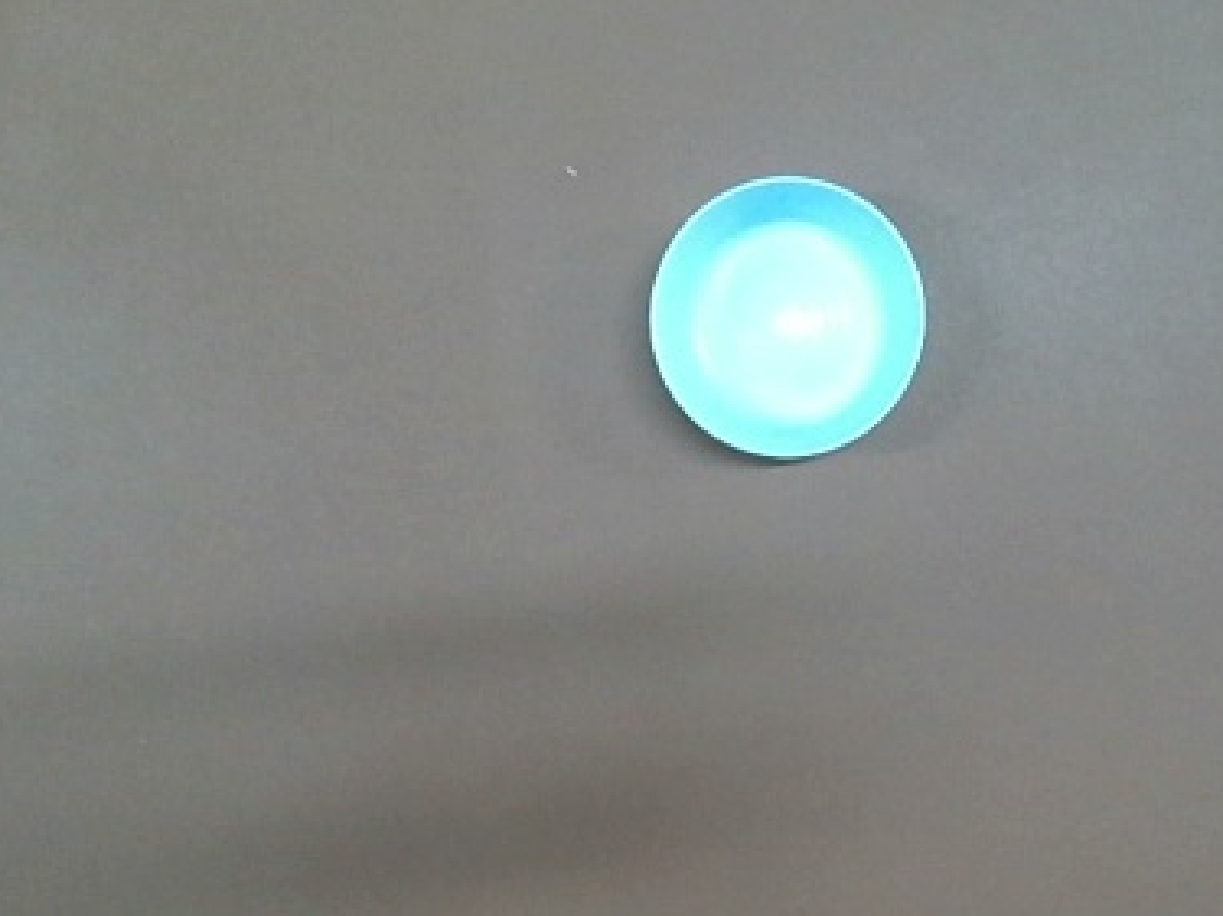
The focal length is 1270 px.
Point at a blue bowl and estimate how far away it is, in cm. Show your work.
Pixel: (784, 295)
Edge pixels: (689, 415), (885, 219)
Span in pixels = sqrt((885 - 689)^2 + (415 - 219)^2) = 277 px
Actual span ≈ 12.4 cm
Distance from the camera = focal length * actual span / span in pixels = 1270 * 12.4 / 277 = 56.9 cm
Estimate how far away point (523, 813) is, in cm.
63.9
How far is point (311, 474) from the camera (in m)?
0.613
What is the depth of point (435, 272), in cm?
59.4
